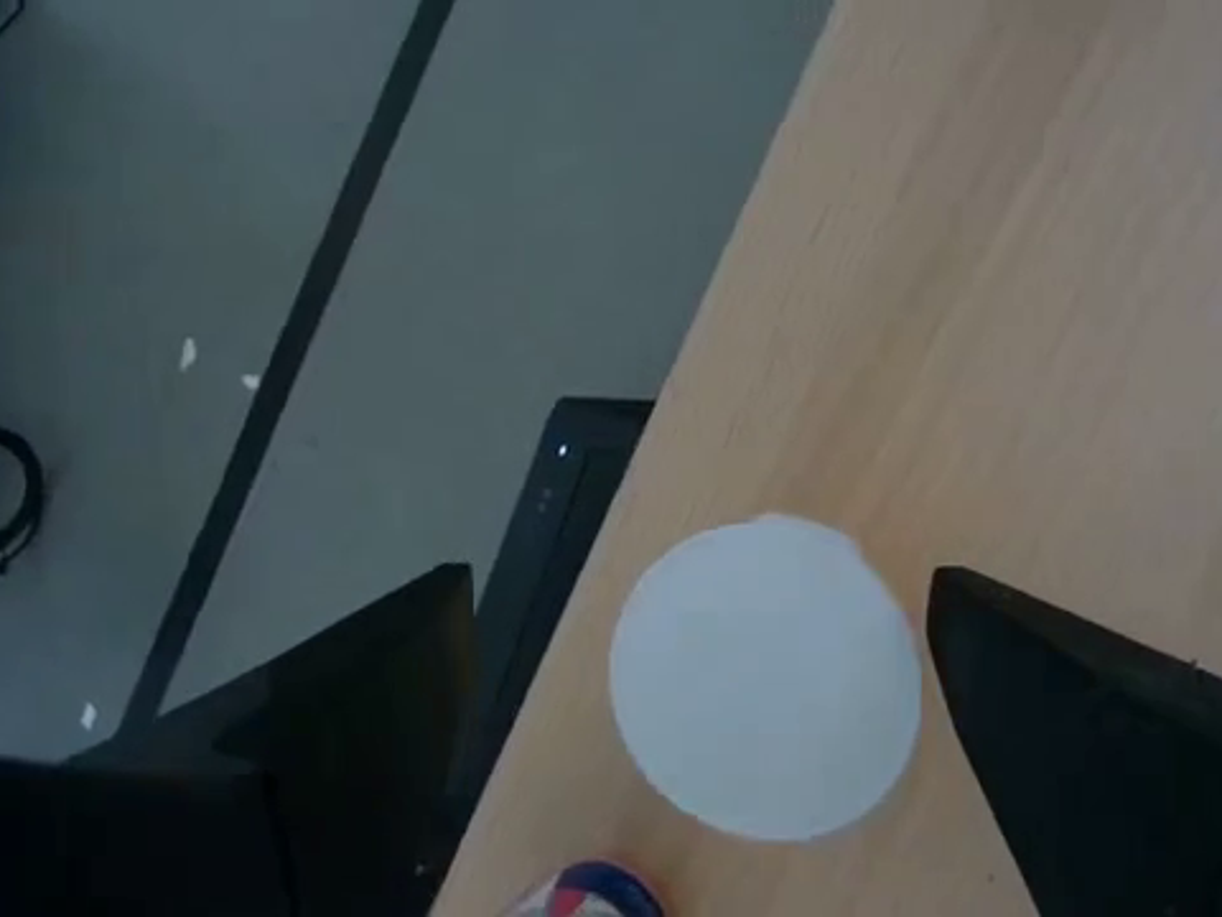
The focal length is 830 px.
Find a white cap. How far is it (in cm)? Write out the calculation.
Pixel: (767, 676)
Opposite edges: (720, 526), (810, 839)
Span in pixels = √((810 − 720)² + (839 − 526)²) = 326 px
Physical span ≈ 4.3 cm
Depth = focal length × physical span ÷ span in pixels = 830 × 4.3 ÷ 326 = 10.9 cm
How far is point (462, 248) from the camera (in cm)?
132.5
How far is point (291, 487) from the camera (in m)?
1.38
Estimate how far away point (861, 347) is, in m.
0.18
